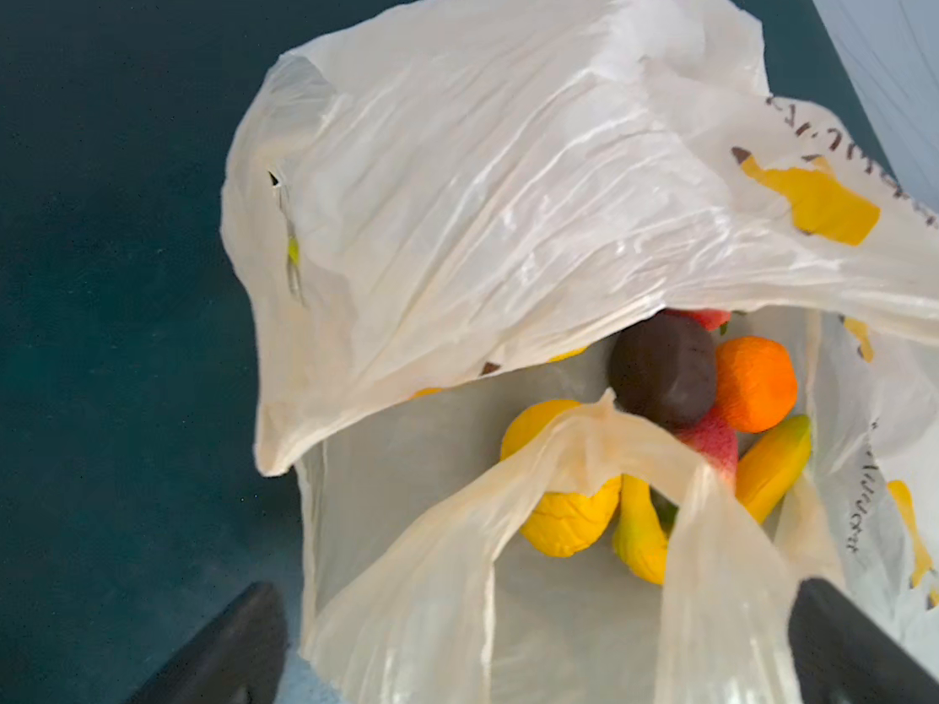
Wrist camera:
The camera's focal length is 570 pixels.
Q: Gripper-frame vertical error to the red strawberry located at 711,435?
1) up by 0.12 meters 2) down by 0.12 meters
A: 2)
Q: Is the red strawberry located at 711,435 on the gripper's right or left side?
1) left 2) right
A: 2)
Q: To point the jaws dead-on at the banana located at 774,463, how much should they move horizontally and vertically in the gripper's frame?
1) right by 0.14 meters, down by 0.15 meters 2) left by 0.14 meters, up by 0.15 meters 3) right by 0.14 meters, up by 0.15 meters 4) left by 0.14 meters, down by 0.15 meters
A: 1)
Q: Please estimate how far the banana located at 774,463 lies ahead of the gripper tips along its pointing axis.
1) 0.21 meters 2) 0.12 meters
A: 1)
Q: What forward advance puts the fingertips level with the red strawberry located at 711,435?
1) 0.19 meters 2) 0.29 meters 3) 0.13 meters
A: 1)
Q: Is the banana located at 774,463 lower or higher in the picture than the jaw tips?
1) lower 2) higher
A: 2)
